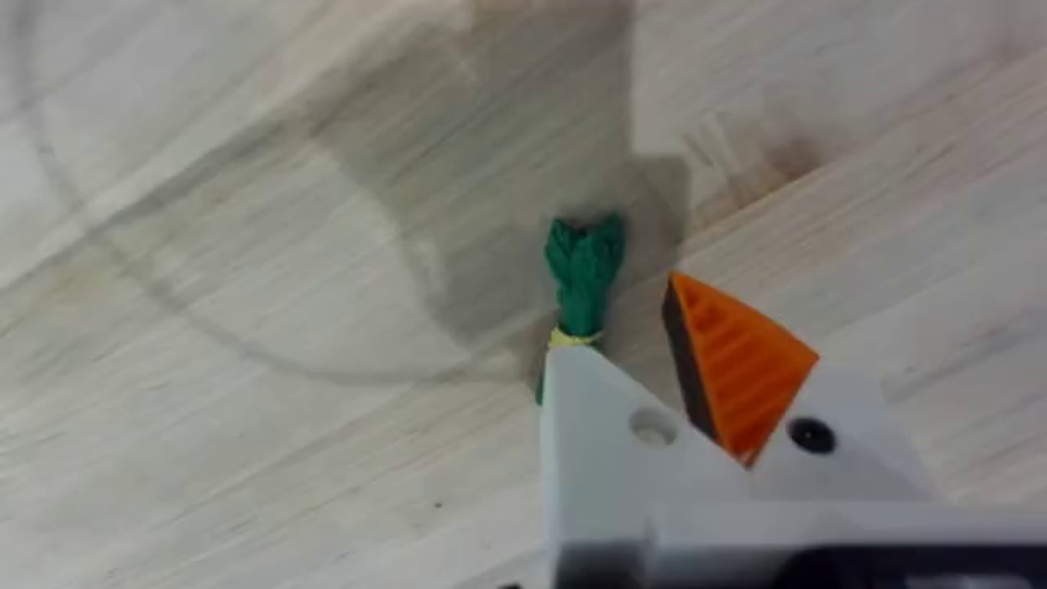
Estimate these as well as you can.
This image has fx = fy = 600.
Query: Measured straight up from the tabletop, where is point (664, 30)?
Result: Its height is 0.0 cm.
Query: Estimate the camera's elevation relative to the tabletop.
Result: The camera is at 25.8 cm.
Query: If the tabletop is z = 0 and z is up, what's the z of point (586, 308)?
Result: Its height is 2.9 cm.
